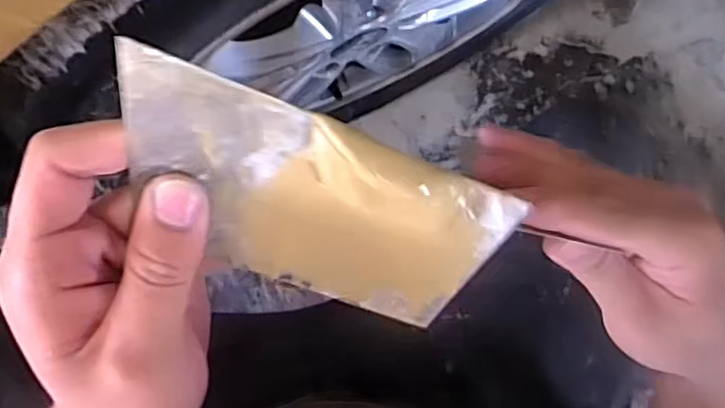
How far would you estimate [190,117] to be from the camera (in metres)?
0.204

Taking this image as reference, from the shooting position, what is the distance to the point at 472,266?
0.837 feet

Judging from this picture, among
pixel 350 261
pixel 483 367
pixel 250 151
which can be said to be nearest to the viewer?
pixel 250 151

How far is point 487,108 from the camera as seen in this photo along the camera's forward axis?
3.088ft

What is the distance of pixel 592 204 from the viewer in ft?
0.905

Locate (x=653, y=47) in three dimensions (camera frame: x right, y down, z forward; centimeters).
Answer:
(42.2, -22.7, 95.0)

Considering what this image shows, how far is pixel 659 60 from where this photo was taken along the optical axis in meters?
0.946

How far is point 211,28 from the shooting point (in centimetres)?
39.2

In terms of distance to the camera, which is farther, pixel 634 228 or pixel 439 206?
pixel 634 228

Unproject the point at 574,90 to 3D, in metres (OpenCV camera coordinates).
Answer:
(0.308, -0.164, 0.949)

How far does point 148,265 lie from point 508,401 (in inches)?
17.26

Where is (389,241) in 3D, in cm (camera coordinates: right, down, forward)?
(1.0, 1.4, 23.9)

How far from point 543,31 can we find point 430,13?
1.256 ft

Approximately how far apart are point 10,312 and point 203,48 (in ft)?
0.765

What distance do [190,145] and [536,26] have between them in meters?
0.841

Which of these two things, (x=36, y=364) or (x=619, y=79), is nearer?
(x=36, y=364)

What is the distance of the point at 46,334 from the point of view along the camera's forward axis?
215mm

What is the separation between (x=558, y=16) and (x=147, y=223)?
86.7 centimetres

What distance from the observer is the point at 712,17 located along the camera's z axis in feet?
3.133

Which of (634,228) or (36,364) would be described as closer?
(36,364)

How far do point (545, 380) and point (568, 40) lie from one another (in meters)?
0.566

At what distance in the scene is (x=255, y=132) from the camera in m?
0.210

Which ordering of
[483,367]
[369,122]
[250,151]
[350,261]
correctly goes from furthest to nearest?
[369,122] → [483,367] → [350,261] → [250,151]
